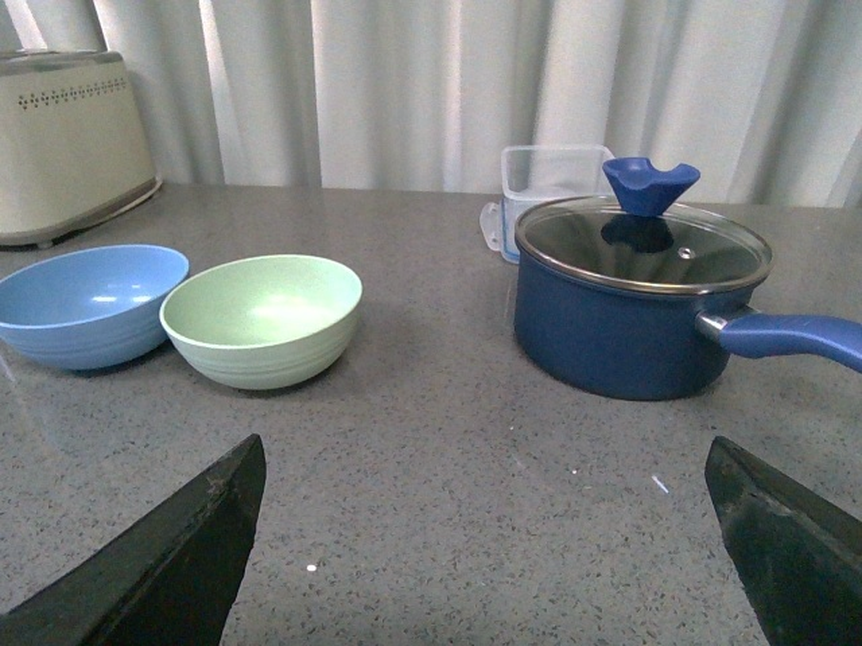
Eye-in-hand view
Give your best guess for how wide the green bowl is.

around 127 millimetres

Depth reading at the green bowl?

around 431 millimetres

